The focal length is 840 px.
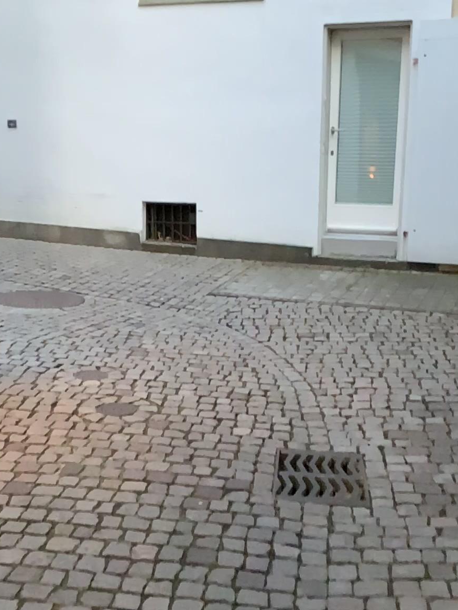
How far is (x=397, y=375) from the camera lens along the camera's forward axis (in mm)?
4797

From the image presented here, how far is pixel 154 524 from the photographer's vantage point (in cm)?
300

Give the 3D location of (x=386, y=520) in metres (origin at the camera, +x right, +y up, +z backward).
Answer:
(0.59, -0.80, -3.08)

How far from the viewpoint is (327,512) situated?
10.4 feet

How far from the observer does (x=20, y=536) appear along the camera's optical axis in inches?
112

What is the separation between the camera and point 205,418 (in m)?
4.12

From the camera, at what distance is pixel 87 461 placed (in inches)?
139

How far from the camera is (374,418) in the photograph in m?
4.17

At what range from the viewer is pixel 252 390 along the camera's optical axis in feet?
14.9

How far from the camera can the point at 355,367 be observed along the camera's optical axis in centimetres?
494
